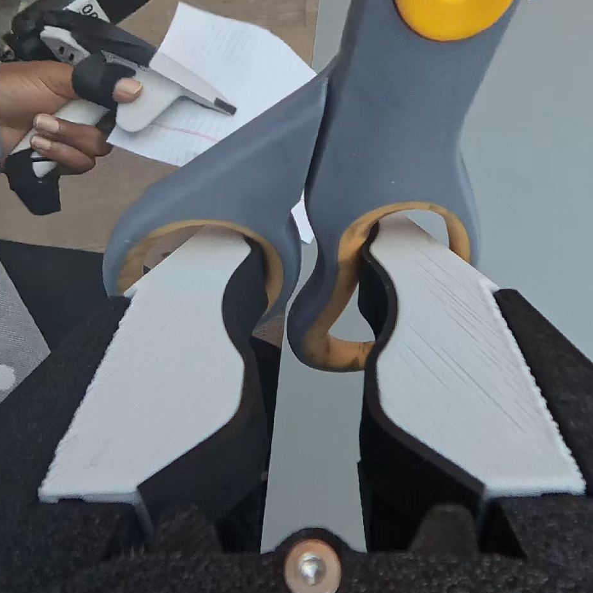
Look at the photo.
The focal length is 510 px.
**what is distance of the sheet at column 235, row 52 to the camera
(A) 37cm
(B) 283cm
(C) 72cm
(D) 143cm**
A

**what is distance of the spot at column 437, row 13 to the camera
(A) 14cm
(B) 3cm
(C) 7cm
(D) 28cm**
C

**what is distance of the spot at column 367, row 103 to the camera
(A) 8cm
(B) 17cm**
A

